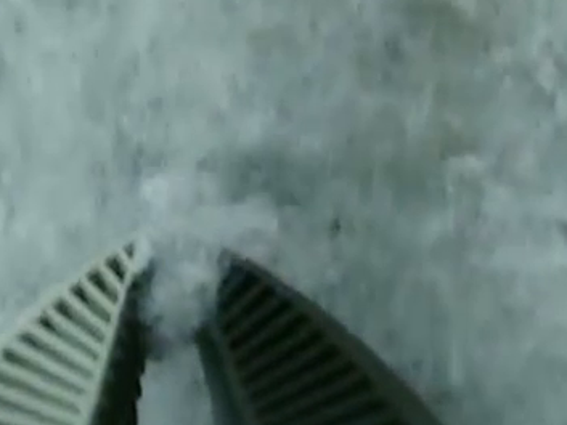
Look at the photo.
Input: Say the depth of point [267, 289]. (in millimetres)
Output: 113 mm
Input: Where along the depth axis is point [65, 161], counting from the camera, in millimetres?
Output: 145 mm
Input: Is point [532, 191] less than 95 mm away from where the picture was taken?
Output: Nope
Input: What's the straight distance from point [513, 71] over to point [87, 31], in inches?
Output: 3.6 in
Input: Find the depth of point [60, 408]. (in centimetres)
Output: 8.9 cm
